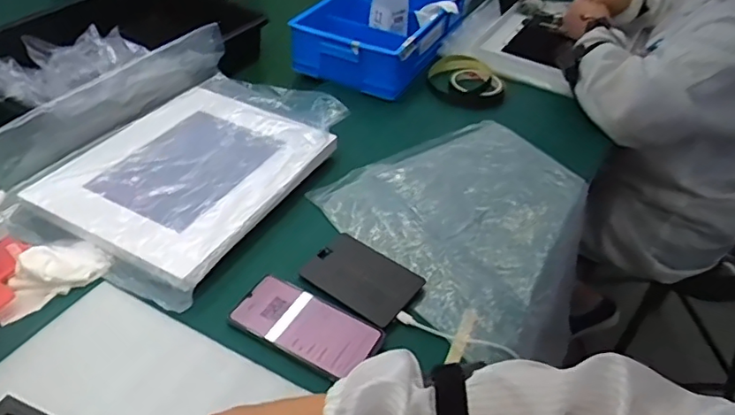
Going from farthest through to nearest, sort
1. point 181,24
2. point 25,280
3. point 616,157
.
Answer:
1. point 181,24
2. point 616,157
3. point 25,280

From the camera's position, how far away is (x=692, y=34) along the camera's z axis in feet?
2.640

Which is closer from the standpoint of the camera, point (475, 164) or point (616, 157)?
point (475, 164)

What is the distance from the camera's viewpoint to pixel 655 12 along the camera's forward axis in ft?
3.365

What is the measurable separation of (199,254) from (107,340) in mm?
117

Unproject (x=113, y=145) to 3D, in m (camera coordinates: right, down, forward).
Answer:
(-0.330, -0.080, 0.737)

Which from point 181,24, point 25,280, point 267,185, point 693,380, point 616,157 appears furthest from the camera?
point 693,380

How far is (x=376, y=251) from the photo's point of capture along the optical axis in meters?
0.649

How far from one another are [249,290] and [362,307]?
11.9 centimetres

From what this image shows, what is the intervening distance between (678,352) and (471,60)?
31.41 inches

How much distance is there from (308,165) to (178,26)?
560 millimetres

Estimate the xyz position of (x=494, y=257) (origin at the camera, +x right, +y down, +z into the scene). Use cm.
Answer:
(14.8, 5.8, 65.9)

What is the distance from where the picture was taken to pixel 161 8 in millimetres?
1070

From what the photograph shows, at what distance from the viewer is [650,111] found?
0.804 m

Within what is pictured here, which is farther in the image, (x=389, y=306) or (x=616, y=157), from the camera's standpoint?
(x=616, y=157)

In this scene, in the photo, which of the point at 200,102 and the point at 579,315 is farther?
the point at 579,315

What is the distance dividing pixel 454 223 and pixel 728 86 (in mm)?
459

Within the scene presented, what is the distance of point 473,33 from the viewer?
100.2 cm

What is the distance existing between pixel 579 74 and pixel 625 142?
12.6cm

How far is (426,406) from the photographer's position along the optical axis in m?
0.370

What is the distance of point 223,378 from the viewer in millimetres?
515

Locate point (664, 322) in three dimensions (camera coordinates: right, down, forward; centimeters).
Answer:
(63.4, 24.5, 120.2)

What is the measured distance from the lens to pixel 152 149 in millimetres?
721
